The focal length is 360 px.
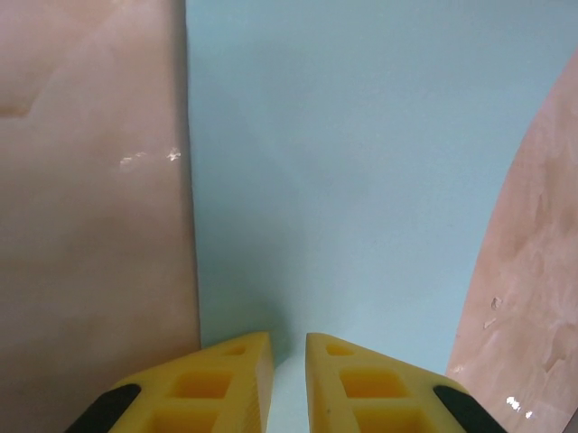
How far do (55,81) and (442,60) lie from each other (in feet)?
0.383

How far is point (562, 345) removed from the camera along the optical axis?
220 millimetres

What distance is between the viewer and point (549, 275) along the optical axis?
197mm

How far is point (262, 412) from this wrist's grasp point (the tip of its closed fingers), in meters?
0.017

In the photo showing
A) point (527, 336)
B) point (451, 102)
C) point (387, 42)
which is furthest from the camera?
point (527, 336)

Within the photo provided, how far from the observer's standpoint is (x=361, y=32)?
100 millimetres

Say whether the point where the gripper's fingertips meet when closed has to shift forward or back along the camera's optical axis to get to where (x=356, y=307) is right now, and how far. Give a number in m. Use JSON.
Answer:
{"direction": "forward", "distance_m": 0.019}

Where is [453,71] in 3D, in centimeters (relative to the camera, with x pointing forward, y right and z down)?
(12.6, 6.1, -5.3)

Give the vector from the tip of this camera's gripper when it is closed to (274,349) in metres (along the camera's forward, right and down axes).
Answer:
(0.003, -0.003, 0.001)

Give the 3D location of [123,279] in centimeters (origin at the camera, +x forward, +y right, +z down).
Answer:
(7.1, -3.2, 1.2)

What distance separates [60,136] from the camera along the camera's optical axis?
6.3cm

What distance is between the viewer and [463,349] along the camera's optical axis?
0.153 m

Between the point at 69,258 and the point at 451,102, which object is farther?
the point at 451,102

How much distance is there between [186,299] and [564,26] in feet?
0.693

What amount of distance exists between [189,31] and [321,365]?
74 mm

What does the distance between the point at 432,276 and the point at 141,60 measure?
0.118m

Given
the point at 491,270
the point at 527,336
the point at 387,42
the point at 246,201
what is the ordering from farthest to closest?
the point at 527,336, the point at 491,270, the point at 387,42, the point at 246,201

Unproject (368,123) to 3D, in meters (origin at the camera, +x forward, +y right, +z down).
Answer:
(0.106, 0.026, -0.029)

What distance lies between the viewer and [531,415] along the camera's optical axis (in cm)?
20.6

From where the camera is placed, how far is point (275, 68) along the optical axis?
0.086 m

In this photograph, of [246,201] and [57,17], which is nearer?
[57,17]

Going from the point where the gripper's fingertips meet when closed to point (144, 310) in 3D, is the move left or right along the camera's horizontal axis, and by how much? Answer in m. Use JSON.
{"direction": "left", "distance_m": 0.030}

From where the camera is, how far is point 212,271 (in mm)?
82

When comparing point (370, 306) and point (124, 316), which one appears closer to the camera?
point (124, 316)

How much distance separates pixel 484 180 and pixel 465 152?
0.76 inches

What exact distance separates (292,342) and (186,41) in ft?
0.260

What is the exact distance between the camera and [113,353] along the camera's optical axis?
0.072 m
